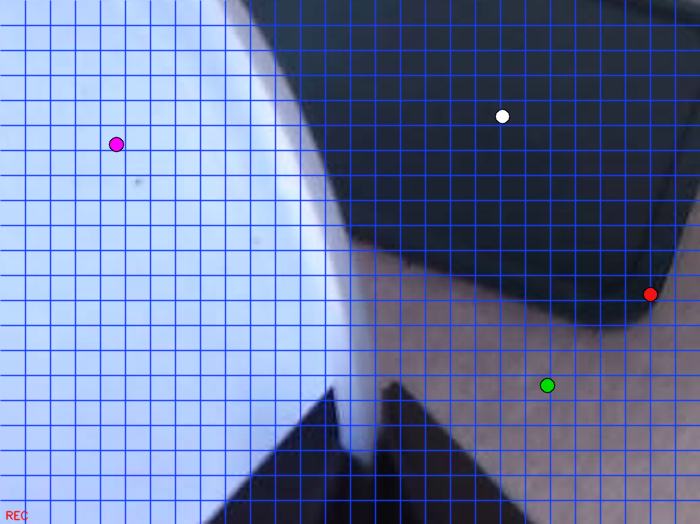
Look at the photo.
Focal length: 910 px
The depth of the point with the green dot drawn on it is 37.5 centimetres.
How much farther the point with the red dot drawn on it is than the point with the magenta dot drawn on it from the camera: 23.9 centimetres.
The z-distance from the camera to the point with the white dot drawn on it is 40.9 centimetres.
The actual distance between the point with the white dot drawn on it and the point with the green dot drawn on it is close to 12.1 centimetres.
